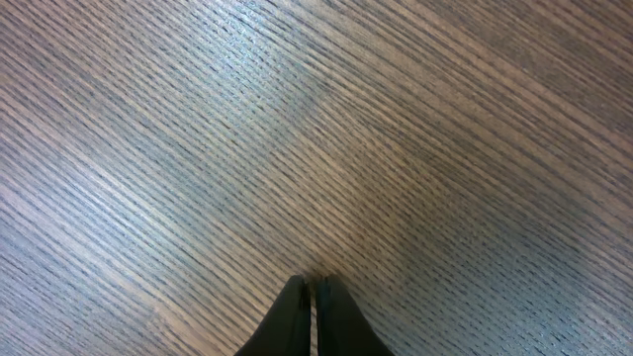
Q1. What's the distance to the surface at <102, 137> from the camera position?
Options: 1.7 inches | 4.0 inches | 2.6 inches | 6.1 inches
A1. 4.0 inches

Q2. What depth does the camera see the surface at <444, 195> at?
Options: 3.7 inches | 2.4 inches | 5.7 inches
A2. 3.7 inches

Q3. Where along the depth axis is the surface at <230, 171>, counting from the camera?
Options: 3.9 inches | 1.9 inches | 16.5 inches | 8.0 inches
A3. 3.9 inches

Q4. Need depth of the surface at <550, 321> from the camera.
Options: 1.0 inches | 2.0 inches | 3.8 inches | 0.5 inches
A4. 3.8 inches

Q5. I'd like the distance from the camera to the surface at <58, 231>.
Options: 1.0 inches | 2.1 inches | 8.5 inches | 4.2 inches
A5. 4.2 inches

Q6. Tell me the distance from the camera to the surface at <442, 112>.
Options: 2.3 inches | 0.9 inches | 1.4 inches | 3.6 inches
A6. 3.6 inches

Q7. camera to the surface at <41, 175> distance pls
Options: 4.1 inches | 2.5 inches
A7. 4.1 inches

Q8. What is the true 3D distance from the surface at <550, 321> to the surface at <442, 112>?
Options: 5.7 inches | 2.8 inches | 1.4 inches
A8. 2.8 inches

